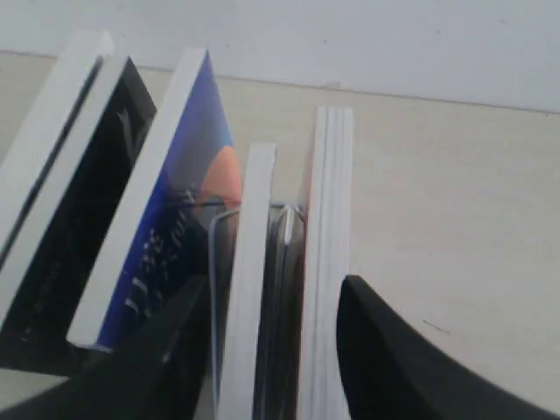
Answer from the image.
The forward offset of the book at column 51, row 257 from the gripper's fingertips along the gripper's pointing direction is 51 millimeters.
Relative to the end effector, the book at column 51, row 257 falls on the left.
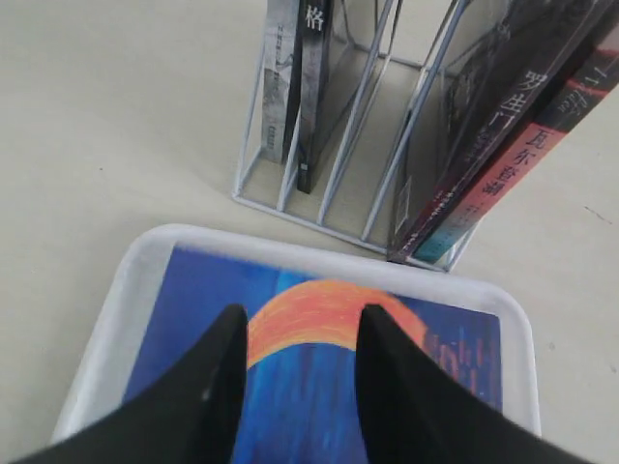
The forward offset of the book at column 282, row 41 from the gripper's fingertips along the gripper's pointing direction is 184 millimeters.
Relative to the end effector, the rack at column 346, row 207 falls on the right.
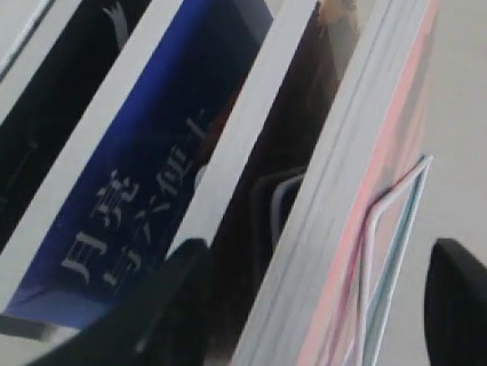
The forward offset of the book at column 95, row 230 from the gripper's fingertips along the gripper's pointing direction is 56 millimeters.
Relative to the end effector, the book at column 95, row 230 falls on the left.
